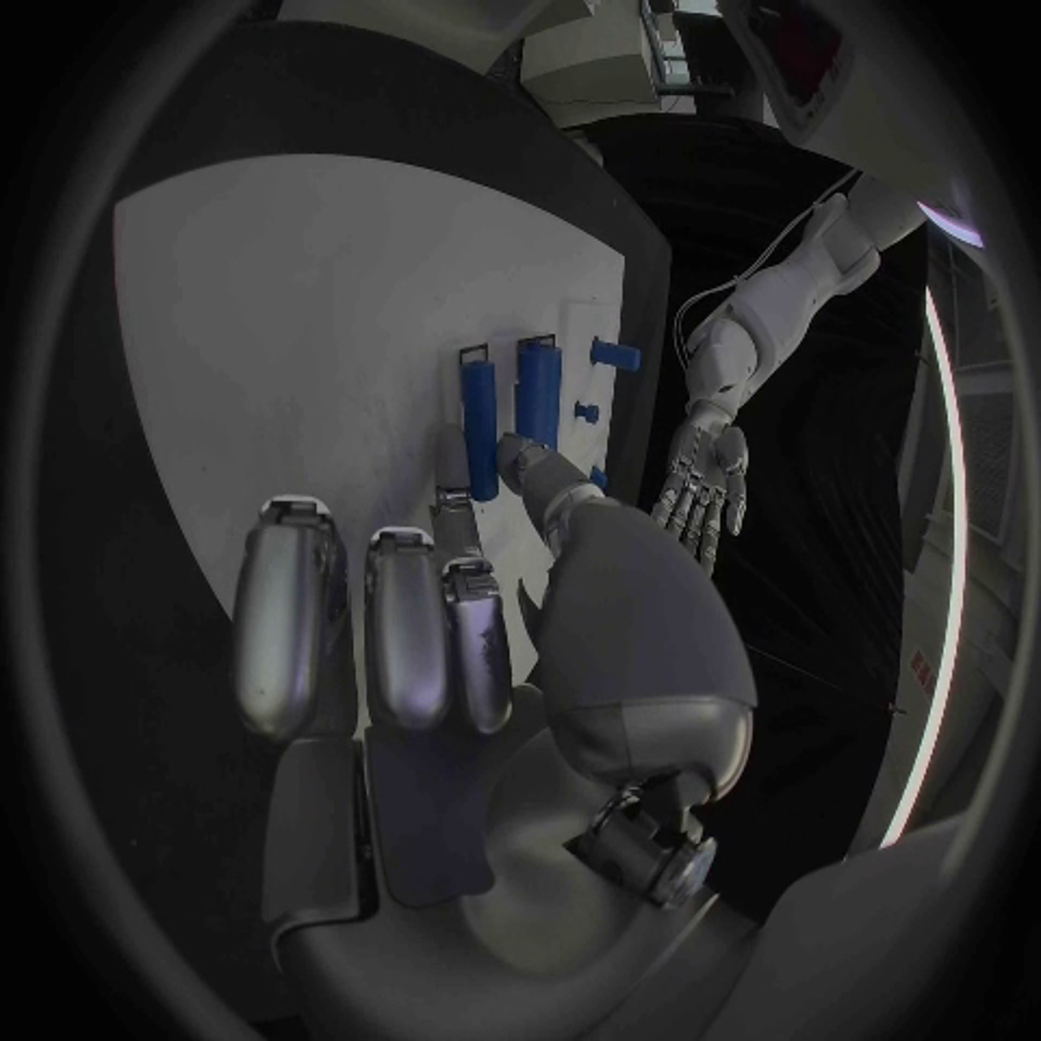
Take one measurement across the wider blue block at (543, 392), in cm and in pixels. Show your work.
Actual span ≈ 2.4 cm
Opposite edges: (517, 391), (561, 393)
Apparent span = √((561 − 517)² + (393 − 391)²) = 44 px
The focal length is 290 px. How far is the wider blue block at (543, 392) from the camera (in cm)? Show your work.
Depth = focal length × actual span / apparent span = 290 × 2.4 / 44 = 15.8 cm
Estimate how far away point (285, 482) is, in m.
0.08
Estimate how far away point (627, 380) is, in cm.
38.5
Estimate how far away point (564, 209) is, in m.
0.17
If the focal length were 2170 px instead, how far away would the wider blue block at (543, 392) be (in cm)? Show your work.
Depth = focal length × actual span / apparent span = 2170 × 2.4 / 44 = 118.4 cm
